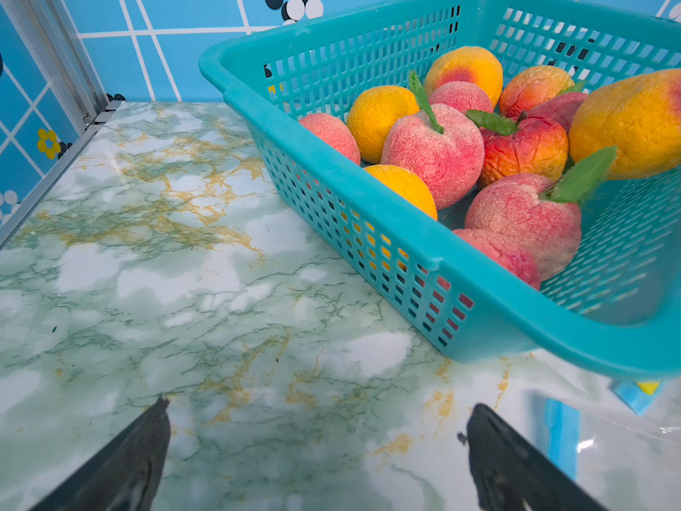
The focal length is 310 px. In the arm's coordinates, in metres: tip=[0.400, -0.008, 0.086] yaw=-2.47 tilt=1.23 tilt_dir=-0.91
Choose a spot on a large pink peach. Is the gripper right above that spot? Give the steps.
Large pink peach: at (510, 212)
Where the gripper would land: (310, 470)
Error right in the image ≈ 0.118 m
Error up in the image ≈ 0.110 m
Image right, in the arm's axes = (cos(yaw), sin(yaw)) = (cos(-2.47), sin(-2.47)) = (-0.783, -0.622)
Image up, in the arm's axes = (-sin(yaw), cos(yaw)) = (0.622, -0.783)
Move = error right * image right + error up * image up = 0.118 * (-0.783, -0.622) + 0.110 * (0.622, -0.783) = (-0.024, -0.160) m
Goal = tip + move = (0.400, -0.008) + (-0.024, -0.160) = (0.376, -0.168) m
Length of the move = sqrt((-0.024)^2 + (-0.160)^2) = 0.162 m
Lined up (within 0.02 m)? 0.162 >= 0.02, so no
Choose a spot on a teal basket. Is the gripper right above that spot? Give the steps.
Teal basket: at (629, 315)
Where the gripper would land: (310, 470)
Error right in the image ≈ 0.101 m
Error up in the image ≈ 0.022 m
Image right, in the arm's axes = (cos(yaw), sin(yaw)) = (cos(-2.47), sin(-2.47)) = (-0.783, -0.622)
Image up, in the arm's axes = (-sin(yaw), cos(yaw)) = (0.622, -0.783)
Move = error right * image right + error up * image up = 0.101 * (-0.783, -0.622) + 0.022 * (0.622, -0.783) = (-0.065, -0.080) m
Goal = tip + move = (0.400, -0.008) + (-0.065, -0.080) = (0.335, -0.088) m
Length of the move = sqrt((-0.065)^2 + (-0.080)^2) = 0.103 m
Lined up (within 0.02 m)? 0.103 >= 0.02, so no
